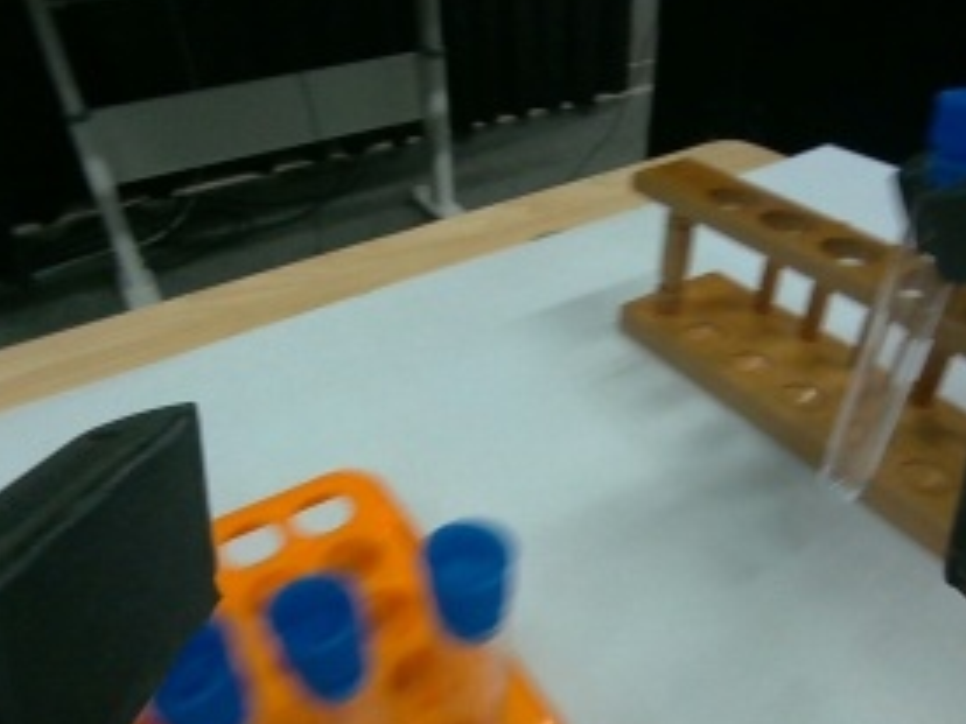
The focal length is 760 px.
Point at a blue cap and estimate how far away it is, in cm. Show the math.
Location: (313, 610)
Opposite edges: (298, 583), (352, 692)
Span in pixels = √((352 − 298)² + (692 − 583)²) = 122 px
Actual span ≈ 2.1 cm
Distance from the camera = focal length × actual span / span in pixels = 760 × 2.1 / 122 = 13.1 cm
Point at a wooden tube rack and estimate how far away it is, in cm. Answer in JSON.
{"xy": [757, 351], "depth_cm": 35.5}
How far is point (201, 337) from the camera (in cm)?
43.8
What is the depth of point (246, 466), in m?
0.322
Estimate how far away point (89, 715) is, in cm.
6.4
